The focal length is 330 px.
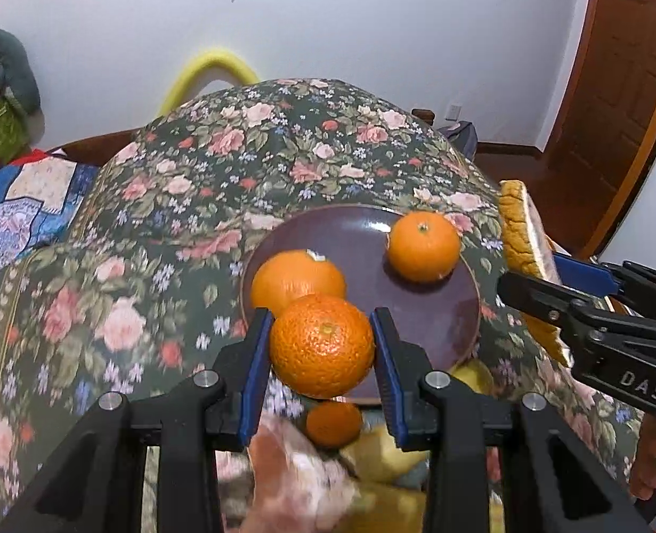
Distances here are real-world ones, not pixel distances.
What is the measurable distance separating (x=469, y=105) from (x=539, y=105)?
62.6 cm

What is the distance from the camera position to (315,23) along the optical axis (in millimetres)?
1088

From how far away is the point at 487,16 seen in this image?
116.4 cm

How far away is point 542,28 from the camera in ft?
4.01

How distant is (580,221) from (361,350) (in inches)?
79.79

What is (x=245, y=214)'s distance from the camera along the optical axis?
36.9cm

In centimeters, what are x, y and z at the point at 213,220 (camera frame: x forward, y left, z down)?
(38.0, 13.9, -5.4)

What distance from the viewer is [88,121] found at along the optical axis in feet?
3.55

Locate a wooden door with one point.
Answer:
(632, 51)

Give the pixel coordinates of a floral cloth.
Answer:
(227, 168)

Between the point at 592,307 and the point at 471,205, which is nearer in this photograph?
the point at 592,307

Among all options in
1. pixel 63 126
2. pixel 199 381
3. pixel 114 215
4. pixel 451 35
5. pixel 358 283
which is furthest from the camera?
pixel 451 35

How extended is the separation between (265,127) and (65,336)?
42.4 centimetres

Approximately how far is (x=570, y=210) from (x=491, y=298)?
6.056 ft

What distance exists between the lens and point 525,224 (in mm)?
141

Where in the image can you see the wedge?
[520, 232]

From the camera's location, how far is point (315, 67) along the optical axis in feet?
4.08

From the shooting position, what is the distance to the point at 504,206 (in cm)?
15.3

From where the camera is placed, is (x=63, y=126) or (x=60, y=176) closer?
(x=60, y=176)

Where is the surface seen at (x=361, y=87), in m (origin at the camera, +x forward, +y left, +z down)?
(1.365, -0.158, -0.833)

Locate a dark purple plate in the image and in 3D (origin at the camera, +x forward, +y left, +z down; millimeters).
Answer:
(451,312), at (255, -101, 39)
